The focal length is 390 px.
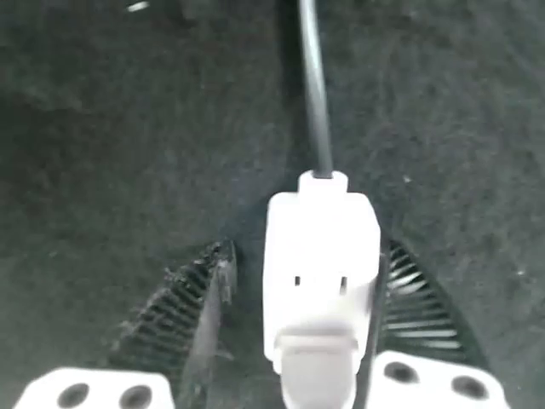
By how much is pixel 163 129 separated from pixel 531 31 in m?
0.091

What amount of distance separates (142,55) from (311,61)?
0.130 ft

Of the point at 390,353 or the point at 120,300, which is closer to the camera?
the point at 390,353

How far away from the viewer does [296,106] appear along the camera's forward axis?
0.320 ft

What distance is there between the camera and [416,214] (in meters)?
0.112

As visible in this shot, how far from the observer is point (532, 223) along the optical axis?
114 millimetres

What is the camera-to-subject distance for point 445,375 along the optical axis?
2.90 inches

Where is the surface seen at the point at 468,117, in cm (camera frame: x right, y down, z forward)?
(5.1, -2.1, 9.9)

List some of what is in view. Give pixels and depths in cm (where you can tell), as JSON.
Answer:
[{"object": "white two-slot socket block", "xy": [321, 265], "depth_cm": 9.4}, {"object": "black cable", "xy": [312, 85]}]

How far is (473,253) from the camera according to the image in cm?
11.9

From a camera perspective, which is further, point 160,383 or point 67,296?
point 67,296

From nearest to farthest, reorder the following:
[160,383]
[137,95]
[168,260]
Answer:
[160,383], [137,95], [168,260]

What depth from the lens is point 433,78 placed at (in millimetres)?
94

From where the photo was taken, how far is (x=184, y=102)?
0.097 meters

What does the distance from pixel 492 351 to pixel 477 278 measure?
0.037 metres

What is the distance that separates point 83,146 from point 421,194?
0.304ft

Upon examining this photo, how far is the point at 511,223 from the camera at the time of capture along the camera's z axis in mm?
114

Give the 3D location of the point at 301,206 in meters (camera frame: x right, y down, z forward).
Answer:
(0.009, 0.002, 0.099)
